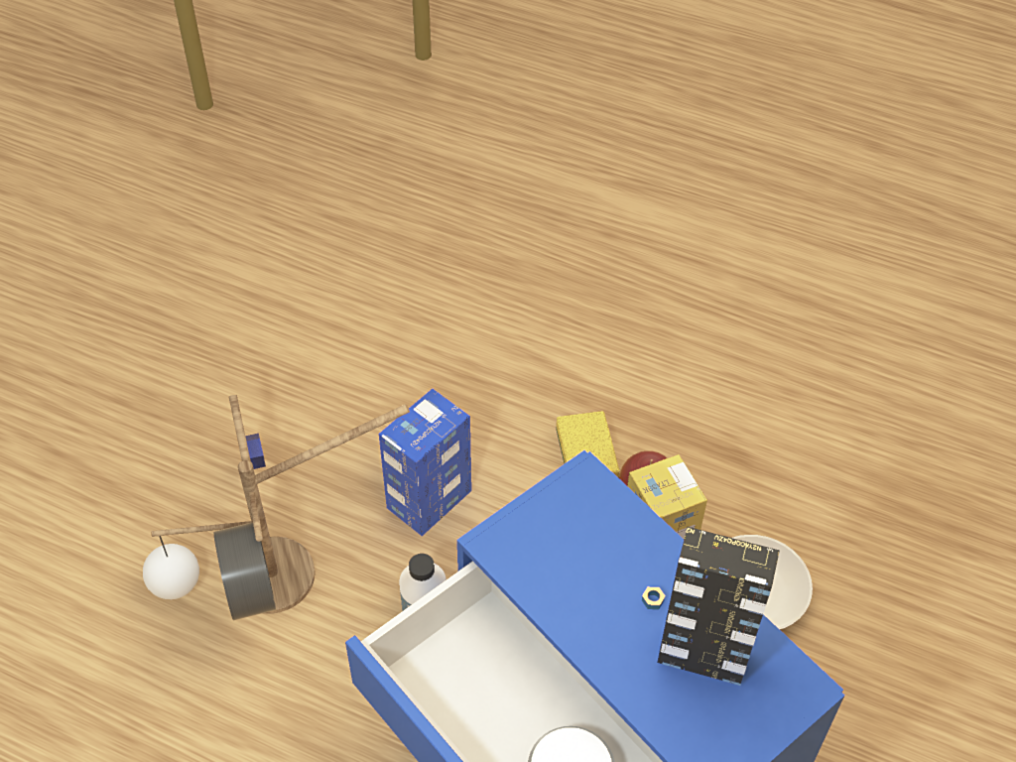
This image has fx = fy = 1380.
Camera distance of the sponge at 586,438? 6.1 feet.
Where along the depth axis is the spot at 231,33, counting from the camera? 7.9 feet.
I'm trying to figure out if the ball at 171,571 or the spot at 529,75 is closer to the camera. Which? The ball at 171,571.
Straight-line distance, the ball at 171,571 to the box at 716,604? 2.4 feet.
